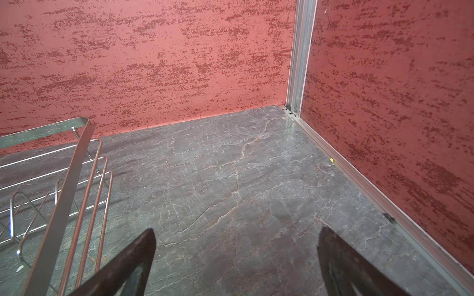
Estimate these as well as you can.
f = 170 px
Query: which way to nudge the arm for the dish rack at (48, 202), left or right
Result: Left
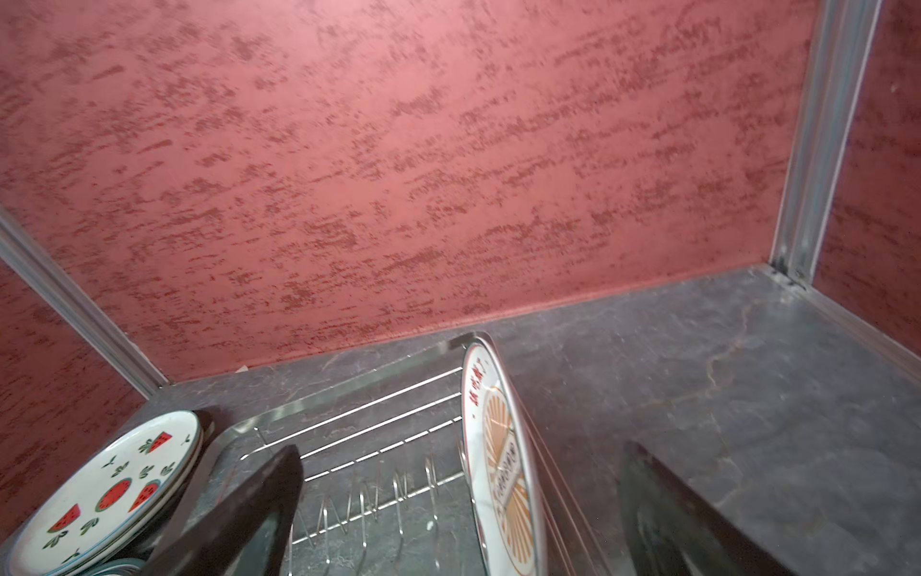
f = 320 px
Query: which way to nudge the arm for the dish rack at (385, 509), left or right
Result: Left
